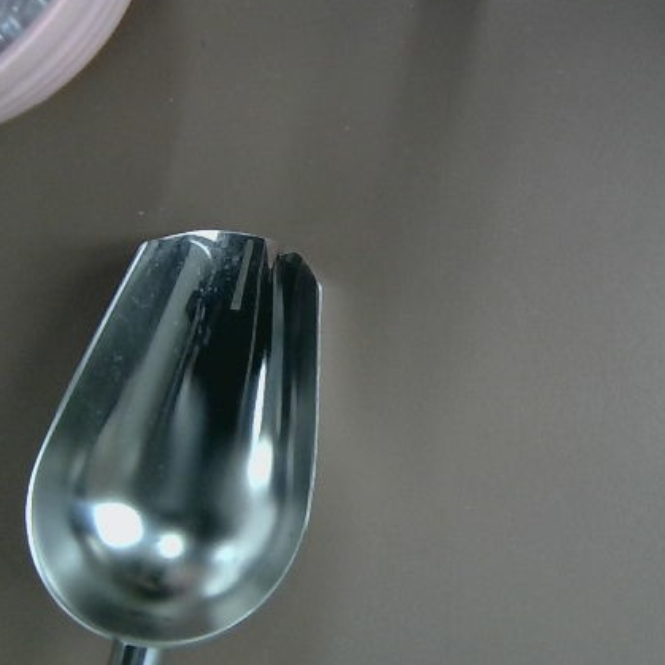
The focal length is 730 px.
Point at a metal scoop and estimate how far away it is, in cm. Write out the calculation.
Location: (181, 442)
Endpoints: (64, 397), (310, 504)
Apparent size = √((310 - 64)² + (504 - 397)²) = 268 px
Actual size ≈ 9.5 cm
Distance from the camera = focal length · actual size / apparent size = 730 · 9.5 / 268 = 25.9 cm
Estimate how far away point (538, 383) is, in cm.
29.7
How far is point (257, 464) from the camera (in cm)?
27.4
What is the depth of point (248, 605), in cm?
25.1
